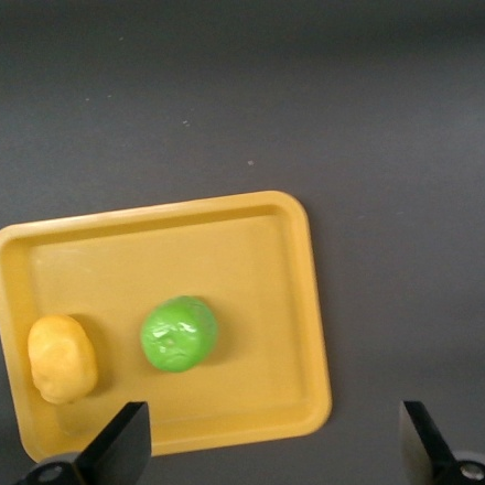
1. To bring the tray at column 269, row 386 to the apple, is the motion to the right or to the left in the image?
left
2. I need to know whether the apple is too wide for fingers that open to 4 inches. Is it?
No.
3. If the robot picked up the tray at column 269, row 386, would it need to carry it left or right to reach the potato?
left
